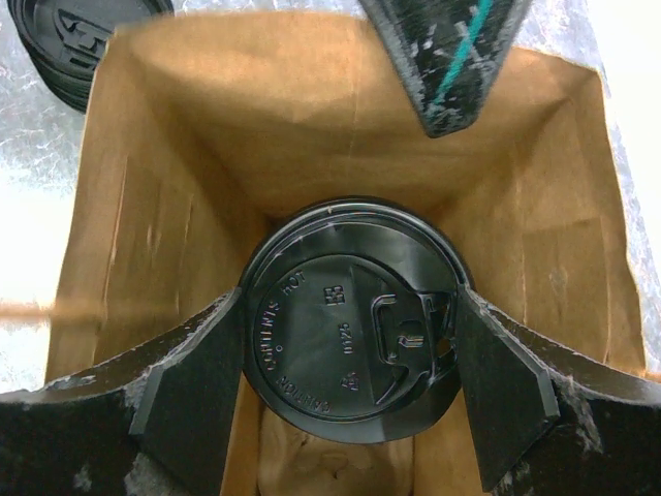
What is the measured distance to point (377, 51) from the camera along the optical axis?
0.14 meters

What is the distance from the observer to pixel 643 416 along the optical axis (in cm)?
4.6

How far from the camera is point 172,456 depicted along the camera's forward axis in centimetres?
8.3

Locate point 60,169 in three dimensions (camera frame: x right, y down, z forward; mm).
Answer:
(-196, -57, 334)

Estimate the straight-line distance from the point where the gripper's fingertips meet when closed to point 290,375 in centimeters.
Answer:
3.3

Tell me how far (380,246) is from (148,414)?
0.292ft

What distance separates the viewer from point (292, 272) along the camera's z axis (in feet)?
0.48

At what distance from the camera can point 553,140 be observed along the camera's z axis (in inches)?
6.28

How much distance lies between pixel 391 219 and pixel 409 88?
5.3 centimetres

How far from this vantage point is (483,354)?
10.6cm

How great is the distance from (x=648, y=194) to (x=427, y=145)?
533 millimetres

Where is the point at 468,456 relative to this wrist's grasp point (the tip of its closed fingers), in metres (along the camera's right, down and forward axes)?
(0.057, 0.079, 0.053)

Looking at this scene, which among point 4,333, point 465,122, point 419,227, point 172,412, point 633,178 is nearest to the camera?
point 172,412

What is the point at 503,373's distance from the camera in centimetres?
9.1

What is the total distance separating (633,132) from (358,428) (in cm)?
60.8

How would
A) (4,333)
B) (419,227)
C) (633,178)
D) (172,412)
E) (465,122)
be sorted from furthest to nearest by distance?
(633,178)
(4,333)
(419,227)
(465,122)
(172,412)

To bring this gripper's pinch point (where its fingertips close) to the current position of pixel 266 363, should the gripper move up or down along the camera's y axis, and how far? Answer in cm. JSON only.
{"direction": "down", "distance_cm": 2.1}

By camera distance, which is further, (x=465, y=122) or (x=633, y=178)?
(x=633, y=178)

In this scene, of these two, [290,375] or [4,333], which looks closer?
[290,375]

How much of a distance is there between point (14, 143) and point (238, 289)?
281 millimetres

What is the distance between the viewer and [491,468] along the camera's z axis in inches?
3.96

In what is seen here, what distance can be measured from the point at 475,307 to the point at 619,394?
5.8 centimetres

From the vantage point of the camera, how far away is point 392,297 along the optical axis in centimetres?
14.4

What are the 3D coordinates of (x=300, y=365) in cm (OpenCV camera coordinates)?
(-1.0, 3.9, 15.0)

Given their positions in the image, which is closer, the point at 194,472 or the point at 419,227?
the point at 194,472

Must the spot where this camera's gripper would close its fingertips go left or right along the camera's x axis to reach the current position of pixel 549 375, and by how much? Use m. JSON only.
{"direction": "right", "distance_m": 0.031}

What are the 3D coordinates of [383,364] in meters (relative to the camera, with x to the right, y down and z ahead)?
(0.018, 0.039, 0.148)
